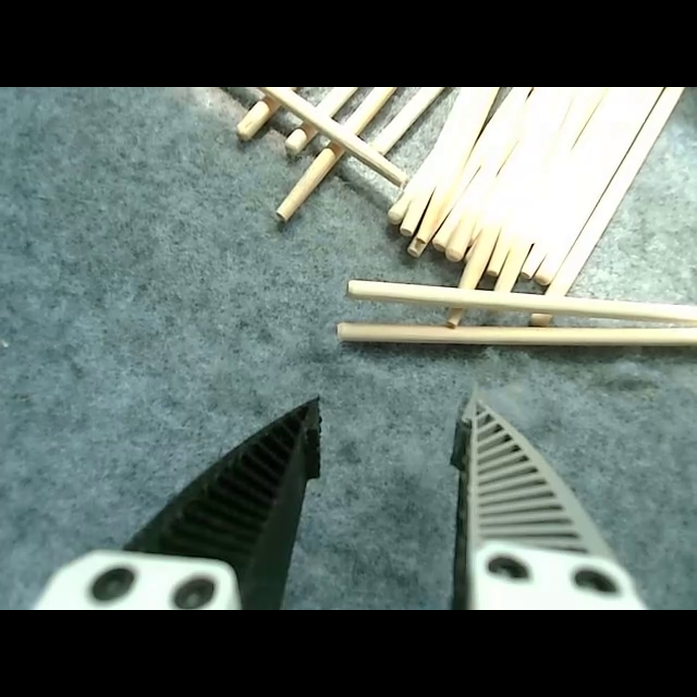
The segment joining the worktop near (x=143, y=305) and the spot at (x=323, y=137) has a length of 0.104 m.
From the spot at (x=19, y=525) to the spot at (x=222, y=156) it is 0.172 m.
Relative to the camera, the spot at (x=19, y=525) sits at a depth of 0.193 m.
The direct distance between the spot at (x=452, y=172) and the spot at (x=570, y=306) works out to 0.067 m.
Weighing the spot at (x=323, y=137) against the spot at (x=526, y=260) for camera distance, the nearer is the spot at (x=526, y=260).
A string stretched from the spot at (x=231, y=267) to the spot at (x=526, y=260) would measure 0.116 m.
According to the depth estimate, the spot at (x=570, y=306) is 0.173 m from the camera.
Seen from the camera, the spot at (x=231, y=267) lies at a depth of 0.204 m.
